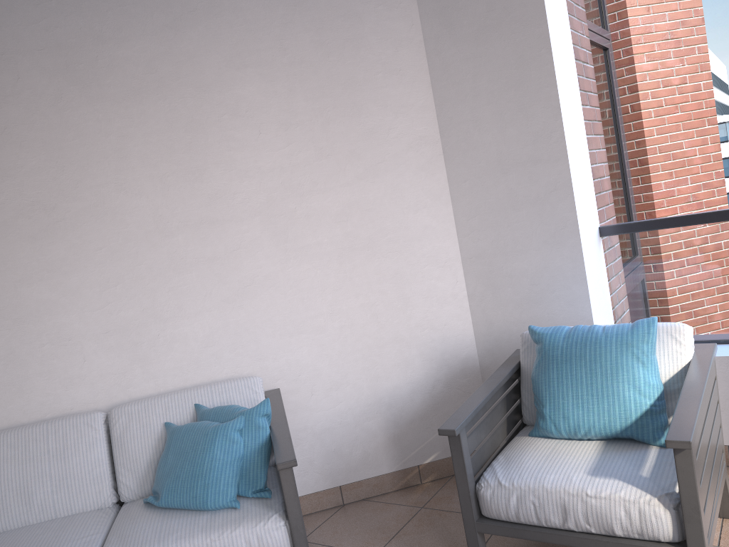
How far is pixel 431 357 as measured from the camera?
3119 mm

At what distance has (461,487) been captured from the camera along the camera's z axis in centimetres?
222

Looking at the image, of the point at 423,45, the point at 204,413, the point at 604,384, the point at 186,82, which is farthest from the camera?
the point at 423,45

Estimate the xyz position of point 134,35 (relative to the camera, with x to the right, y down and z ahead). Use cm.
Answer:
(-101, -104, 277)

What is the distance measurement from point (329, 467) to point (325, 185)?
1.36m

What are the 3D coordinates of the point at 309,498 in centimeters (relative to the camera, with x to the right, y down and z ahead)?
(-27, 109, 304)

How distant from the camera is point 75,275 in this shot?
2.78m

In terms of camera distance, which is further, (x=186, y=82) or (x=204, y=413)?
(x=186, y=82)

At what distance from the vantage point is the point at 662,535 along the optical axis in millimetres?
1879

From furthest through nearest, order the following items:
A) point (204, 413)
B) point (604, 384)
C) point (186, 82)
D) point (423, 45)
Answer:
point (423, 45) → point (186, 82) → point (204, 413) → point (604, 384)

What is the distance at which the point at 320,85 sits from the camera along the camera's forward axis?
9.63 feet

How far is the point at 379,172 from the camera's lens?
9.89ft

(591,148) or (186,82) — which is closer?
(186,82)

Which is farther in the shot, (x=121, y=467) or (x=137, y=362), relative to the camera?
(x=137, y=362)

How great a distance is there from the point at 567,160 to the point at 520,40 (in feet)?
1.86

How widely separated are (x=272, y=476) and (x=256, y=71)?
5.83 feet

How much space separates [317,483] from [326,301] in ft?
2.90

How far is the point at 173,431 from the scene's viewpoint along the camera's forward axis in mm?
2549

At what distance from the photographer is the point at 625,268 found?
3.03 metres

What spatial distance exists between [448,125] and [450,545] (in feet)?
6.13

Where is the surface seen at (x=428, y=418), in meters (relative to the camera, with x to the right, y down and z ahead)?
(0.32, 0.72, 3.13)

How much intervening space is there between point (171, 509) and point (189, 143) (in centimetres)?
155

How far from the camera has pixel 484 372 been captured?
316 centimetres
